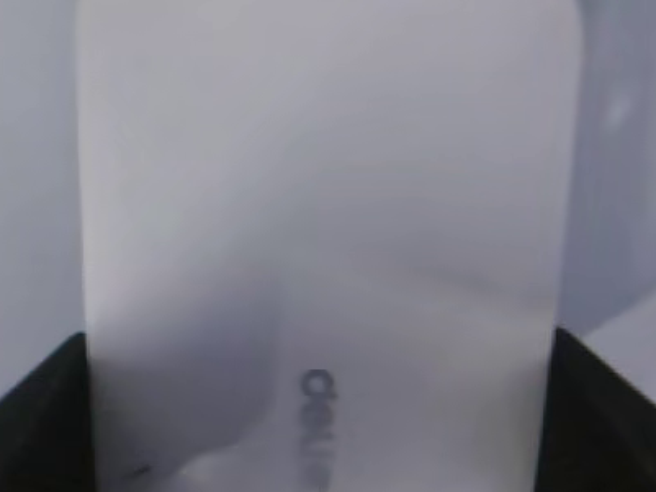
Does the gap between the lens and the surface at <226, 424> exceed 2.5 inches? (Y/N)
Y.
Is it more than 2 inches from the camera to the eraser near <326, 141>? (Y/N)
Y.
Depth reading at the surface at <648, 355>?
It's about 5.7 inches away.
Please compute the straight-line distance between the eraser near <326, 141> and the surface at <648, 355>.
It's about 3.2 inches.
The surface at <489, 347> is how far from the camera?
Its depth is about 4.1 inches.
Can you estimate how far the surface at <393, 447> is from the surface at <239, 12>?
approx 2.3 inches
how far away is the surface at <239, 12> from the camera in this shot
Somewhere near 3.7 inches.
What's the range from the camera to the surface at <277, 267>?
Close to 4.0 inches.
